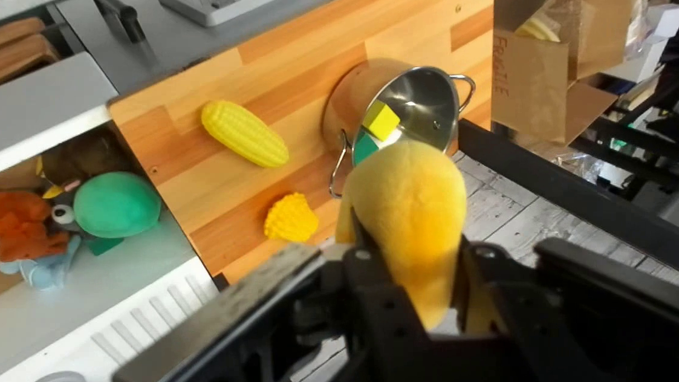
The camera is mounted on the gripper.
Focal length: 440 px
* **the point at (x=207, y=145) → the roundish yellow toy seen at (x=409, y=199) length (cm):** 27.0
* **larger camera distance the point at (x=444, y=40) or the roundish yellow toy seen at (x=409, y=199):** point at (x=444, y=40)
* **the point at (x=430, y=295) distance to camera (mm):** 146
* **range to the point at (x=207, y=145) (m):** 0.377
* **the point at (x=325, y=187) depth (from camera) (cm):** 47.4
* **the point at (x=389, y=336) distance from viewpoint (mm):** 90
